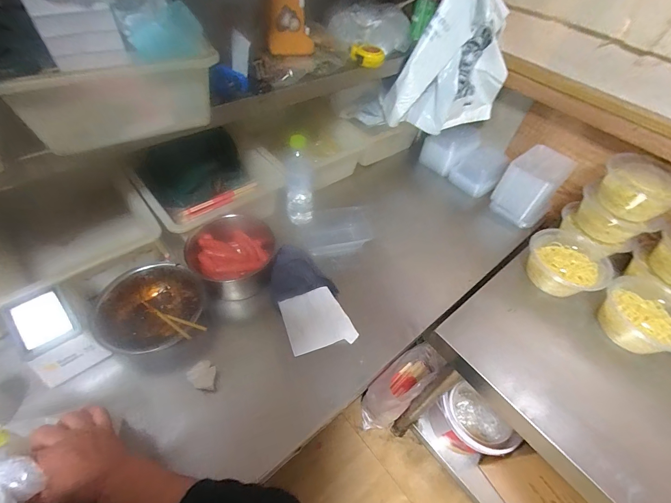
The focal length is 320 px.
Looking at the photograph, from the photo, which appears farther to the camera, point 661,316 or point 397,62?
point 397,62

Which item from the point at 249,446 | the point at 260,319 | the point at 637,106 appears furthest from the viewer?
the point at 637,106

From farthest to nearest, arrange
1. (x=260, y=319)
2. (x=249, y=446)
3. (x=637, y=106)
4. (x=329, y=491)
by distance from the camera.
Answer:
(x=329, y=491) > (x=637, y=106) > (x=260, y=319) > (x=249, y=446)

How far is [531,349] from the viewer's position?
25.94 inches

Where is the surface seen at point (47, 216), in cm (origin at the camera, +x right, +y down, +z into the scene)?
(-66.0, -8.1, 73.5)

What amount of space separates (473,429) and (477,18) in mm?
1132

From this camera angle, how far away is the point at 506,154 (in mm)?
1009

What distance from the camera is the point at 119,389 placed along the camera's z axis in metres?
0.56

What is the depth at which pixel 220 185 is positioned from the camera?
784mm

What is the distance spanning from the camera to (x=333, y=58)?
765mm

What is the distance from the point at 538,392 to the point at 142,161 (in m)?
0.90

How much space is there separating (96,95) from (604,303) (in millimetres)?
984

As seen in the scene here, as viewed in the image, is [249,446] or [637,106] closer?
[249,446]

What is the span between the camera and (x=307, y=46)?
677mm

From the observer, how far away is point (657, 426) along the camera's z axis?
62.2 centimetres

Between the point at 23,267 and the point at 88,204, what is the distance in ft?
0.58

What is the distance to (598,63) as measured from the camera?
72.3cm

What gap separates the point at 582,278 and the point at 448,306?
0.31 metres

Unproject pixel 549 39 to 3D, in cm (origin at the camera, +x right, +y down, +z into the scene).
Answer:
(51.7, -51.3, 77.5)

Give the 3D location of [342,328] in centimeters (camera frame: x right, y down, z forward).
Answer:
(1.4, 15.0, 62.5)

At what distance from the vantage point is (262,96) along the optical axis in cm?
61.4

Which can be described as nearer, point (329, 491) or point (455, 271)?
point (455, 271)

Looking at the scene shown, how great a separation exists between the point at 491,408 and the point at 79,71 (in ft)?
4.09
